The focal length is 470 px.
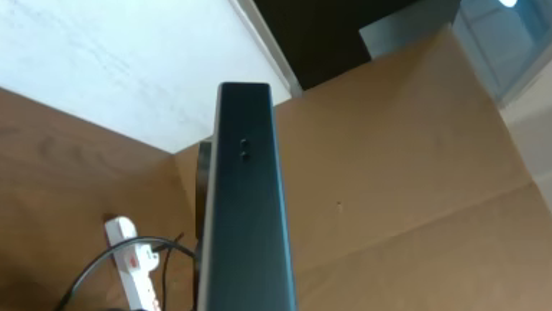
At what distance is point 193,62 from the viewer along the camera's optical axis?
0.845 meters

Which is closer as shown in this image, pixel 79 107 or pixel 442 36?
pixel 79 107

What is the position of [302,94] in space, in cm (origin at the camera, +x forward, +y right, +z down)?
(120.7, 6.6, -15.5)

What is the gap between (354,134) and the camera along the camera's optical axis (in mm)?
1158

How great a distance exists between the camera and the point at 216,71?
913mm

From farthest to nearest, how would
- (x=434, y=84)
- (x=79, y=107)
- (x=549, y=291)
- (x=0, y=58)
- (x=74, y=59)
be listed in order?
(x=434, y=84) → (x=549, y=291) → (x=79, y=107) → (x=74, y=59) → (x=0, y=58)

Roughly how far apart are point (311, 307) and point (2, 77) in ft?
2.698

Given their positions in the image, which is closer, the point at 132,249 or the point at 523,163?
the point at 132,249

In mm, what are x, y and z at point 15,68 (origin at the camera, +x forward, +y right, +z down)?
(649, -374, -125)

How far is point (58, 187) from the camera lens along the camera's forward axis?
2.336 feet

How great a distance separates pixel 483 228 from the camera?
1.053m

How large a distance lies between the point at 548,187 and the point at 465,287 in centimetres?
278.8

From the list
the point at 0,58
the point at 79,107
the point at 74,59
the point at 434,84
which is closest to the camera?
the point at 0,58

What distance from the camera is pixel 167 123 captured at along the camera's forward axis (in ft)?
3.446

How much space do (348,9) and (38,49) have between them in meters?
0.619

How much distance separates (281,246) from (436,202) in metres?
1.068

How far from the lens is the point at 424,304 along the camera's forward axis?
1060 millimetres

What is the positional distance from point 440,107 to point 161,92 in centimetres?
64.2

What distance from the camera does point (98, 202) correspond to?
81.1cm

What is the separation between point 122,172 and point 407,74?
2.303 feet

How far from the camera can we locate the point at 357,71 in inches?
46.65

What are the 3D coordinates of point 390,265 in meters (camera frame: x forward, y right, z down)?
(1.090, 0.263, 0.255)

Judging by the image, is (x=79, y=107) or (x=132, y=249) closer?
(x=132, y=249)
